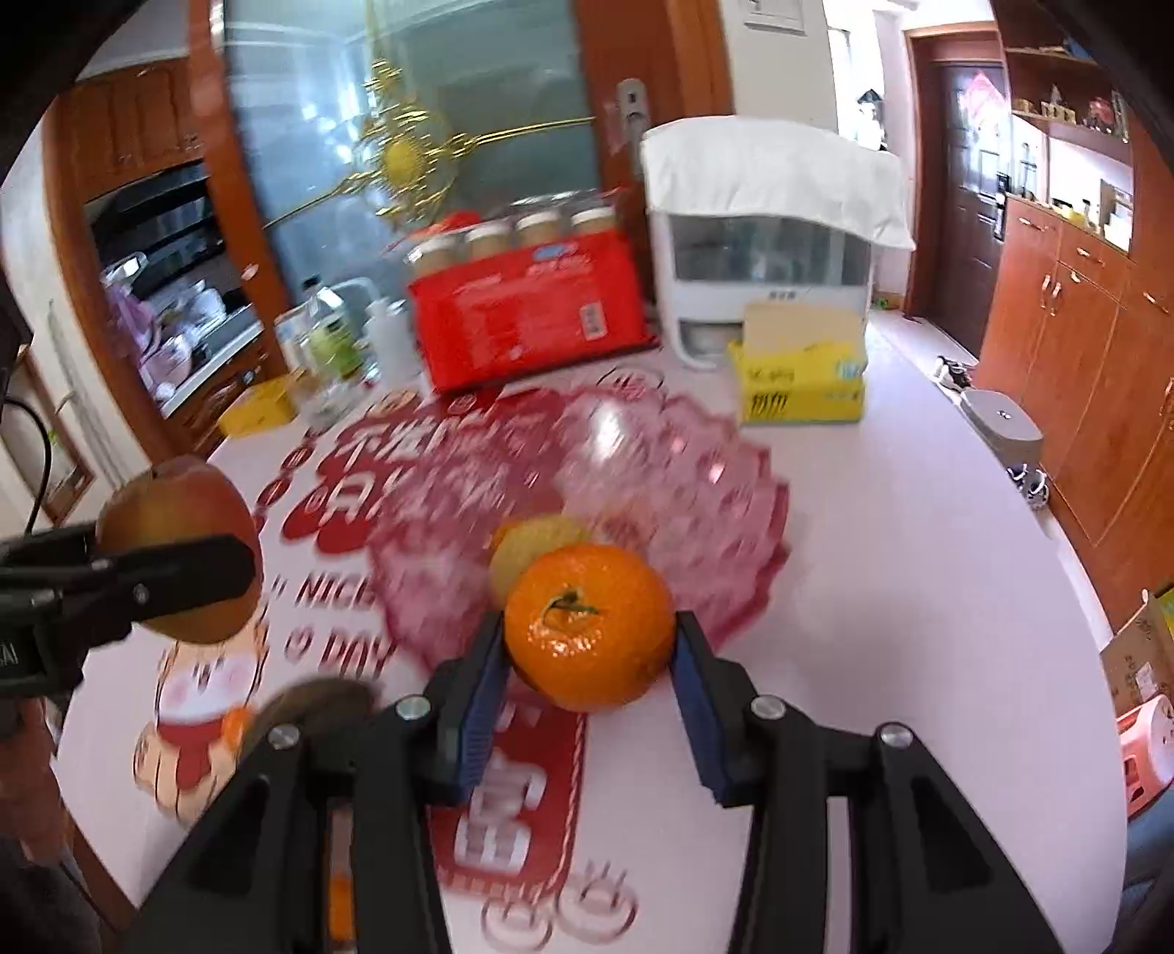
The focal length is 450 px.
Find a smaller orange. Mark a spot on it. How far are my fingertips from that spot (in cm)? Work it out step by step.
Where the fingertips would meet: at (592, 628), depth ≈ 12.9 cm
Smaller orange: at (588, 614), depth ≈ 9.9 cm
Forward = object depth − fingertip depth = 9.9 − 12.9 = -3.0 cm
Right of the fingertips ≈ -0.1 cm
Down from the fingertips ≈ -1.2 cm
Total distance = √(forward² + right² + down²) = √((-3.0)² + (-0.1)² + (-1.2)²) = 3.2 cm
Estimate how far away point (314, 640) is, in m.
0.307
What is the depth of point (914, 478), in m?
0.339
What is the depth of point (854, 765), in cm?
6.1
